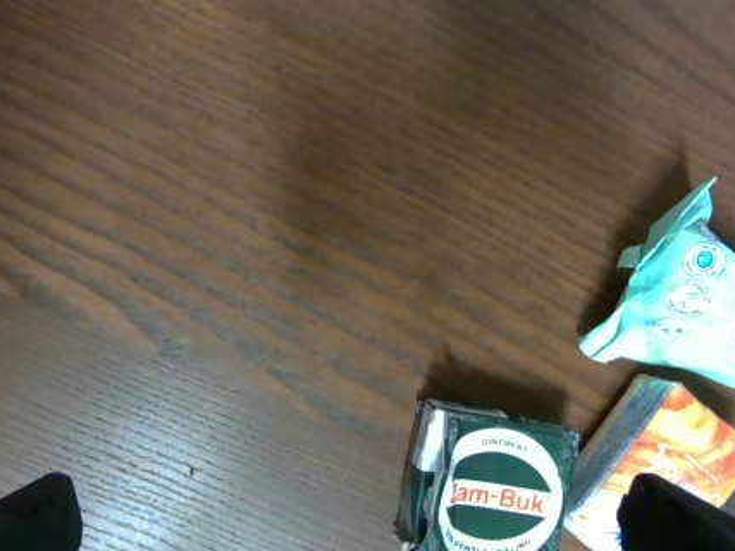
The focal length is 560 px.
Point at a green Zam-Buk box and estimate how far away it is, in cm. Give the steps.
Location: (491, 464)
Opposite edges: (403, 478), (564, 508)
Size in the image = sqrt((564 - 403)**2 + (508 - 478)**2) = 164 px
Actual size ~ 6.4 cm
Depth = focal length * actual size / size in the image = 560 * 6.4 / 164 = 21.9 cm
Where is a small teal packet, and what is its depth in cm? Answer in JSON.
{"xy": [706, 319], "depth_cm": 21.2}
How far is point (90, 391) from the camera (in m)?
0.230
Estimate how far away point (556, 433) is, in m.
0.223
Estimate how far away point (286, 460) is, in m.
0.238
